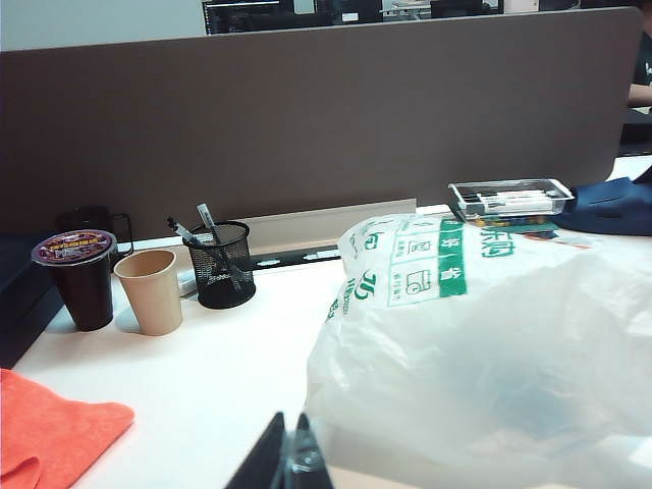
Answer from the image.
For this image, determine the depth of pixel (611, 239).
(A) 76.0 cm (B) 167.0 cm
(A)
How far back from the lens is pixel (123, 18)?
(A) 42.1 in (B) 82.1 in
(B)
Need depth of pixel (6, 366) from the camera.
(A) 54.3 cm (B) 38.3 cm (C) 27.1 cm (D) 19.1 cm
(A)
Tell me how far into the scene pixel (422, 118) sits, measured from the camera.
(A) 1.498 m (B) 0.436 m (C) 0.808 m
(C)
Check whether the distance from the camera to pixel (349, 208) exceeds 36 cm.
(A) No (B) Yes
(B)
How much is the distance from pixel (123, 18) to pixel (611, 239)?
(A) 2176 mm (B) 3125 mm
(A)
